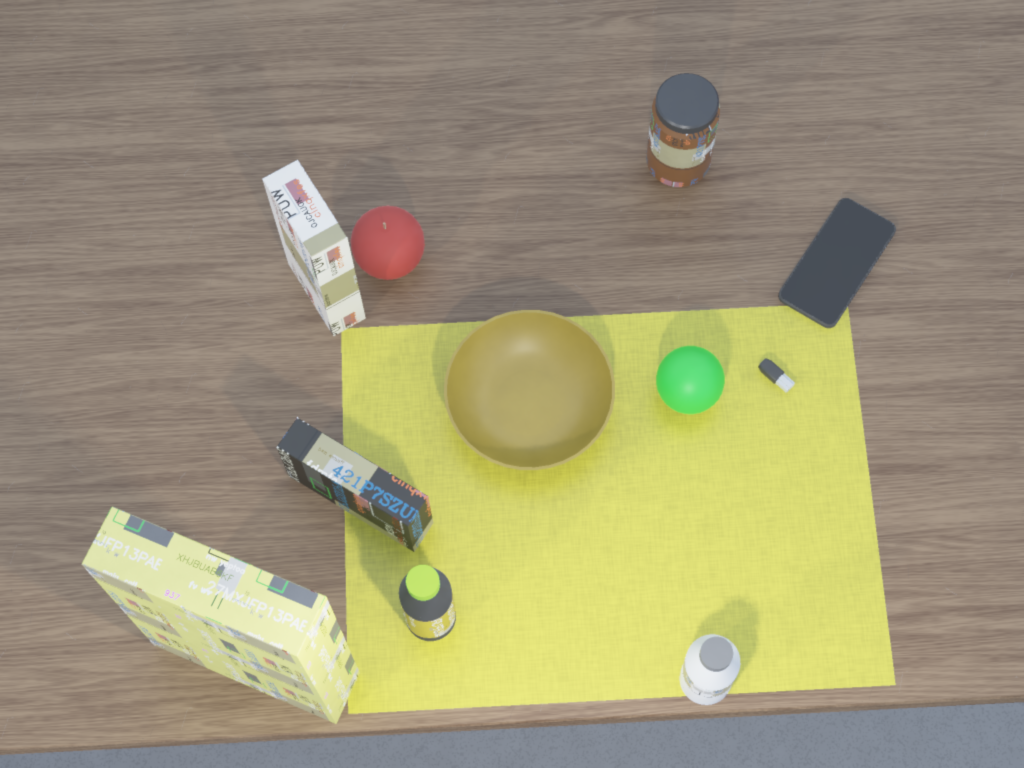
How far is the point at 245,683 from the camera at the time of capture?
1.75m

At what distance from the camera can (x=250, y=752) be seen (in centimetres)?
259.1

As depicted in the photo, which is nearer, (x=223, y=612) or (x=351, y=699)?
(x=223, y=612)

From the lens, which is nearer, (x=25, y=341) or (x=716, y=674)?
(x=716, y=674)

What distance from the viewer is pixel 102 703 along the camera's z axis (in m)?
1.76

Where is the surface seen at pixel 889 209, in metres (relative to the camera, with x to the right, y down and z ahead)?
(0.401, -0.185, 1.934)

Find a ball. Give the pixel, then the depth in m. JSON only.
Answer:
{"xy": [690, 379], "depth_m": 1.796}

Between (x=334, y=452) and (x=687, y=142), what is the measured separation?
0.48 meters

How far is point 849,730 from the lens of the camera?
2.59 m

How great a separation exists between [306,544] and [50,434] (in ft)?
0.95

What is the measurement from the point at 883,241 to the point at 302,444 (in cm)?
64.7

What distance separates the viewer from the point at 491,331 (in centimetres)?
185.5

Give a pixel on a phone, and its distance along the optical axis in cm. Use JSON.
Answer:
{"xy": [837, 263], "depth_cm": 190.3}

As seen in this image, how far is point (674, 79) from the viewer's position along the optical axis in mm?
1843

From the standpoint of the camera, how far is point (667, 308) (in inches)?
74.67

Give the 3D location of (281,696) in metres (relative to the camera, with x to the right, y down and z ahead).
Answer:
(-0.219, 0.297, 1.730)

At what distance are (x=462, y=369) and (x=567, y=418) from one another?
118 millimetres

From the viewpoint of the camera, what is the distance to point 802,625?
177.6cm
